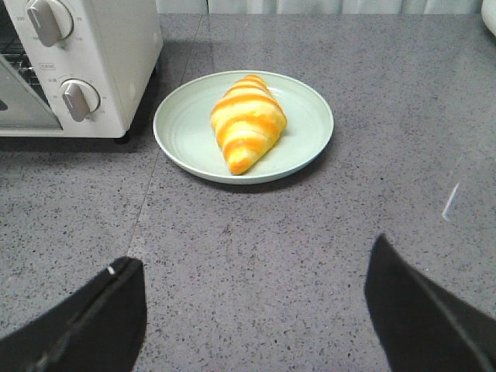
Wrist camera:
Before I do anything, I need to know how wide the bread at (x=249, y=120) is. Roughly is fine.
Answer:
Somewhere near 8 cm.
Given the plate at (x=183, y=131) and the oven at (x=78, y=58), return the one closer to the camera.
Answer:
Going with the oven.
